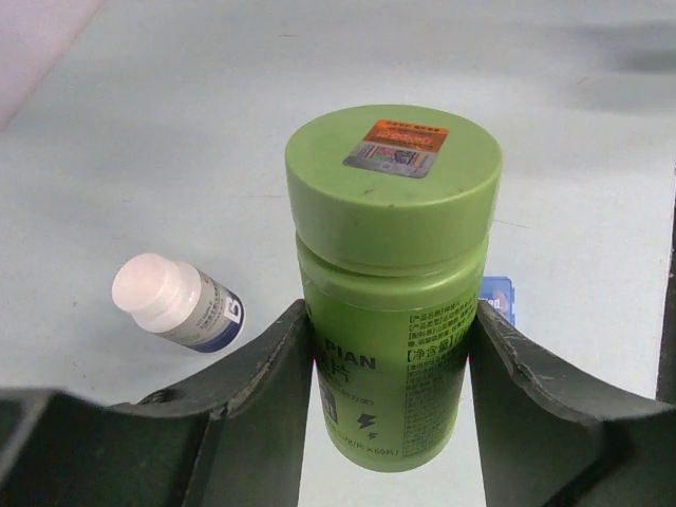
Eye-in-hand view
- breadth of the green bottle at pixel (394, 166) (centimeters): 4
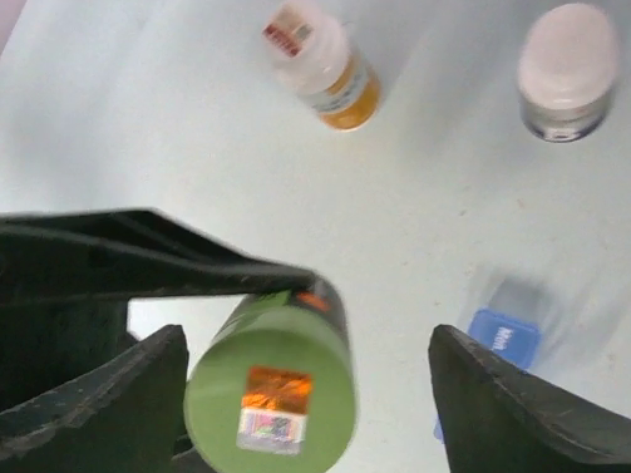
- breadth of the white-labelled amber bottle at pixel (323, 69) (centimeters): 5
